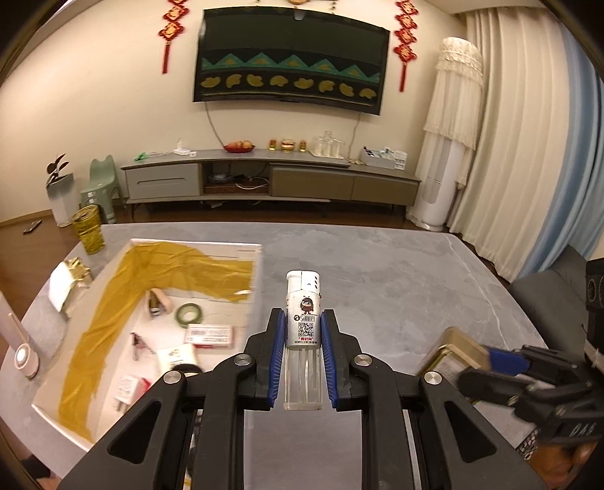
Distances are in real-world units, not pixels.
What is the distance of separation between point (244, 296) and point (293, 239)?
24.8cm

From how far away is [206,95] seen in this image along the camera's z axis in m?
1.256

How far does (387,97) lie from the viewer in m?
1.514

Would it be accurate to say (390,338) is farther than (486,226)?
No

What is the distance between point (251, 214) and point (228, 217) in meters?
0.171

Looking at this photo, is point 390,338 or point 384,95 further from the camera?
point 384,95

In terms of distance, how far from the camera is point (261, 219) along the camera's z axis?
1.609 metres

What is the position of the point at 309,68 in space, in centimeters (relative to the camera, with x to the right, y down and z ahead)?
(5.2, -133.3, 124.5)

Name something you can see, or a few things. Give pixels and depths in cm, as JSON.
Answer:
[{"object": "white box", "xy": [257, 271], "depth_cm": 28.2}, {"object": "long cabinet", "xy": [272, 177], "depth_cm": 146.6}, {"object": "grey stone-look table", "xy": [378, 264], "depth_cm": 52.9}, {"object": "covered television", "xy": [291, 57], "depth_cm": 117.5}, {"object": "white lighter", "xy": [303, 320], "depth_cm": 11.8}]

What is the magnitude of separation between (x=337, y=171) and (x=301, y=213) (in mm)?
424

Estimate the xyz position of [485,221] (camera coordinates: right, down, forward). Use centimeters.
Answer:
(151.8, -29.2, 147.0)

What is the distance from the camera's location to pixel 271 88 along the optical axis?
51.56 inches

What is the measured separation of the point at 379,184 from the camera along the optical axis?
5.246 ft

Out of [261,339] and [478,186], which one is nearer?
[261,339]

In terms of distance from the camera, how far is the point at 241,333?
0.333 metres

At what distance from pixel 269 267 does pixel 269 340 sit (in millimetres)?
391

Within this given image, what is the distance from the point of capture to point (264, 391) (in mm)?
69

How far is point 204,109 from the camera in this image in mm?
1385
